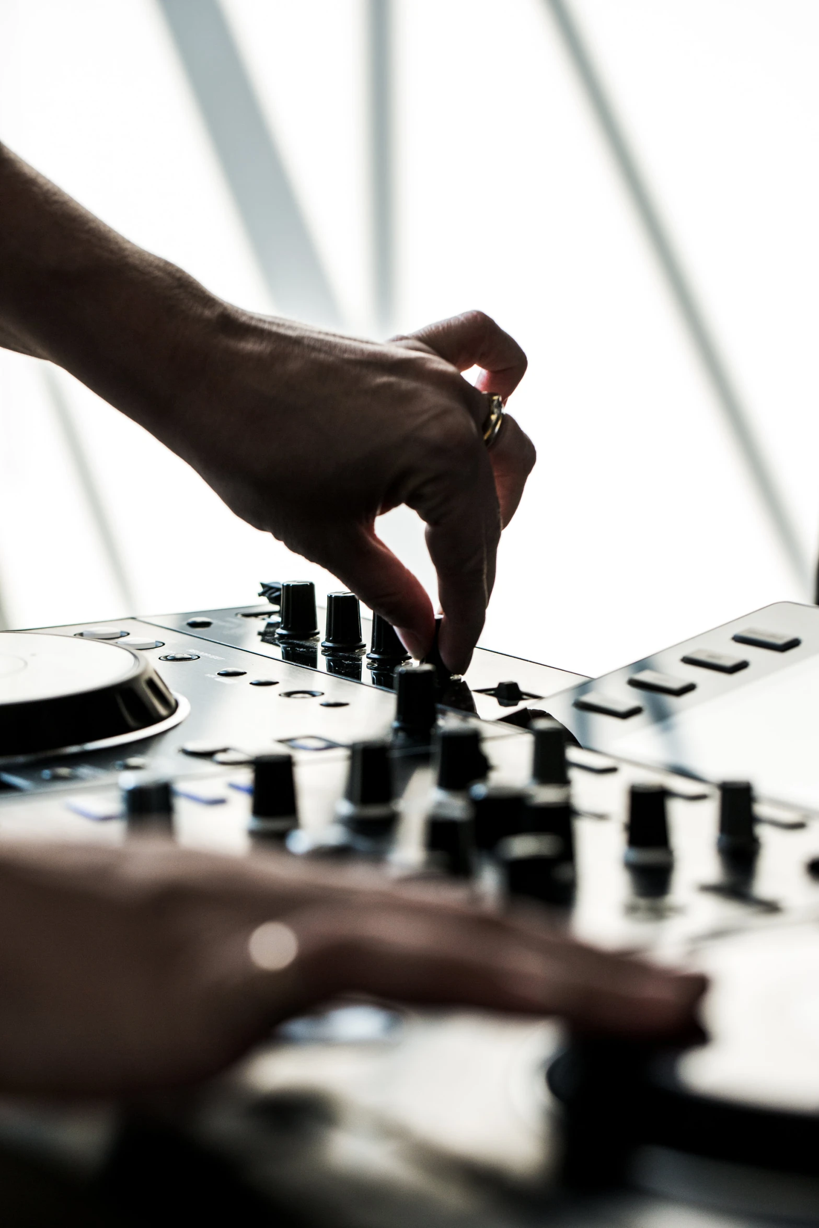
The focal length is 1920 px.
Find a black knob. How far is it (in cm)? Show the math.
Location: (648, 841)
Endpoints: (646, 784), (651, 898)
Size in the image = √((651 - 646)² + (898 - 784)²) = 114 px
Actual size ≈ 2.5 cm
Depth = focal length × actual size / size in the image = 1920 × 2.5 / 114 = 42.1 cm
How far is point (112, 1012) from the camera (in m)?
0.330
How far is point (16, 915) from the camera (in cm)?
34.6
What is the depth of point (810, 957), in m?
0.381
